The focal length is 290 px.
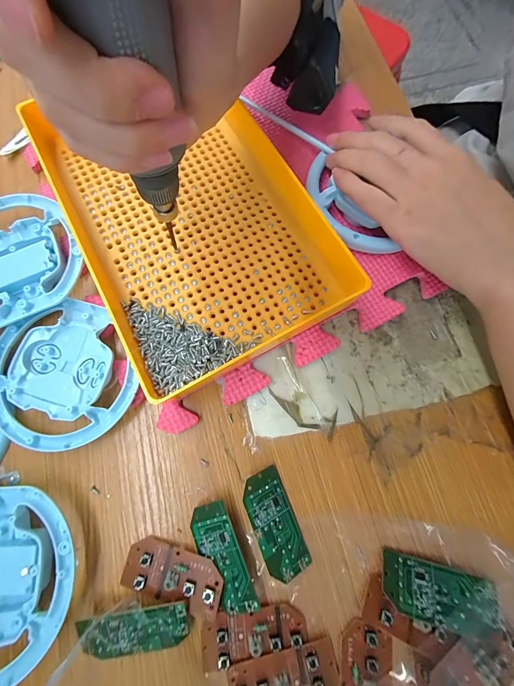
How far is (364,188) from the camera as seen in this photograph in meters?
0.20

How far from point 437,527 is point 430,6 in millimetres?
2168

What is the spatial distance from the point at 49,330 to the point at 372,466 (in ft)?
0.79

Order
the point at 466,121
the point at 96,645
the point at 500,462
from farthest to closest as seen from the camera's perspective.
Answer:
1. the point at 466,121
2. the point at 500,462
3. the point at 96,645

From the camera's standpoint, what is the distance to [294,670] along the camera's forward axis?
0.17 meters

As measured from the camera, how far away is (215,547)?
0.17 metres

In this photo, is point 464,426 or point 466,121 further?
point 466,121

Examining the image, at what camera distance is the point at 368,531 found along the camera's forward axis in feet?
0.63

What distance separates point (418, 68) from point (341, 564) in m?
1.89

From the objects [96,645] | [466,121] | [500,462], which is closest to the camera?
[96,645]

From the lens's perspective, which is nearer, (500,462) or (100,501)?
(100,501)

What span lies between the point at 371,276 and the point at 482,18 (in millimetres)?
2067

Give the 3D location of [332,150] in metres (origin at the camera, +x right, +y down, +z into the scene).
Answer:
(0.057, -0.150, 0.232)

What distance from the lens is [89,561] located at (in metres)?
0.18

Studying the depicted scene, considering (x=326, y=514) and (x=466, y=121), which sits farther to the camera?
(x=466, y=121)

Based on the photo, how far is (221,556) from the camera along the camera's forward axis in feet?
0.57

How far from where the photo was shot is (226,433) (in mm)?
200

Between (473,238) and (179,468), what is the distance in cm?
23.3

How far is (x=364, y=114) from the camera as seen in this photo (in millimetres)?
270

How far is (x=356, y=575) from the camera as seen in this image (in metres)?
0.18

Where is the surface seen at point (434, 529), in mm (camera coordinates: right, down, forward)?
(107, 115, 189)

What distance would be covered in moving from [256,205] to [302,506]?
0.21 metres

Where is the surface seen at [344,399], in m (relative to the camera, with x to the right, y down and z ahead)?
(0.060, 0.039, 0.209)
